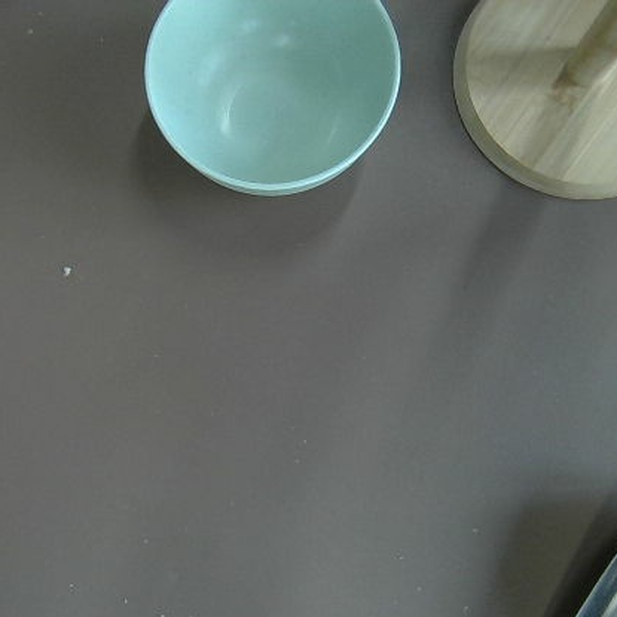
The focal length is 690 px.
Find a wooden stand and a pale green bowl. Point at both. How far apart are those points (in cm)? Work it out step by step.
Wooden stand: at (588, 95), depth ≈ 39.5 cm
Pale green bowl: at (269, 92), depth ≈ 40.6 cm
Offset in the image plane ≈ 18.3 cm
Depth offset = 40.6 - 39.5 = 1.1 cm
Distance = √(offset in the image plane² + depth offset²) = √(18.3² + 1.1²) = 18.3 cm
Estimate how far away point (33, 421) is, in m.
0.402
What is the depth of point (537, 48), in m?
0.401
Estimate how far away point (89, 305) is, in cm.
40.9
